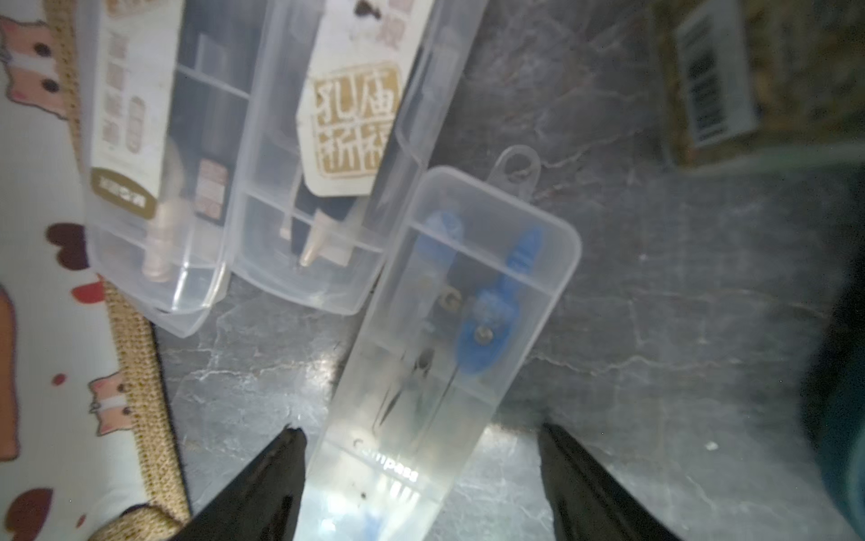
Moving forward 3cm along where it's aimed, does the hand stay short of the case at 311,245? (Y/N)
N.

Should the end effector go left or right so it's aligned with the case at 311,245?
Left.

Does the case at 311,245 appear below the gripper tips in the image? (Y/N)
N.

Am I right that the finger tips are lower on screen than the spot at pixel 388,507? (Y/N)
N.

